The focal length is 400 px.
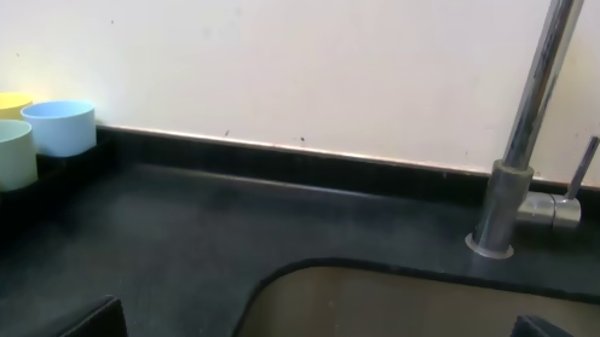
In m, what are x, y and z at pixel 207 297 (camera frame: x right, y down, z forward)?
(-0.074, 0.105, 0.318)

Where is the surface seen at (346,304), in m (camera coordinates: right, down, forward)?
(0.046, 0.135, 0.383)

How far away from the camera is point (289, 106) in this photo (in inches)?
19.06

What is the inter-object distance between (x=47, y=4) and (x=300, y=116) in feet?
1.09

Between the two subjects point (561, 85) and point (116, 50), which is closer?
point (561, 85)

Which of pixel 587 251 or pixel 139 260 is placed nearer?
pixel 139 260

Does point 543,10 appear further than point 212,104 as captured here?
No

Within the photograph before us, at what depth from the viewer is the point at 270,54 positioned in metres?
0.47

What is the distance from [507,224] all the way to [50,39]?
0.57 metres

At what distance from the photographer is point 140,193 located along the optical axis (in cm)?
46.8

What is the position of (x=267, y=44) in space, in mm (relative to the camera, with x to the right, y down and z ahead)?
(-36, -142, 463)

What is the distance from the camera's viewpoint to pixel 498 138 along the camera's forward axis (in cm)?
44.8

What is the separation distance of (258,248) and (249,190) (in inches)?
4.60

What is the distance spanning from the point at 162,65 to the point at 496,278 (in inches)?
17.31

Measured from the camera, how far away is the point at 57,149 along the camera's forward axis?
18.25 inches

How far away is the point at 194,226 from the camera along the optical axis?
16.09 inches

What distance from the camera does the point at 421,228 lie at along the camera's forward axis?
0.42 m

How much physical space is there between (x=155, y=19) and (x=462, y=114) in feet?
1.22

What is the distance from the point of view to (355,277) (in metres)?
0.37

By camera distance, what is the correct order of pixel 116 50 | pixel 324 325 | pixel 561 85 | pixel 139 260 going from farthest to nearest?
pixel 116 50
pixel 561 85
pixel 324 325
pixel 139 260

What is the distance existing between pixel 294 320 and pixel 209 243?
0.361 ft

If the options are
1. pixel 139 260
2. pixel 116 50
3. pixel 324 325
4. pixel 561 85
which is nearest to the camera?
pixel 139 260

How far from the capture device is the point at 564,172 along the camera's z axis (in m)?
0.46
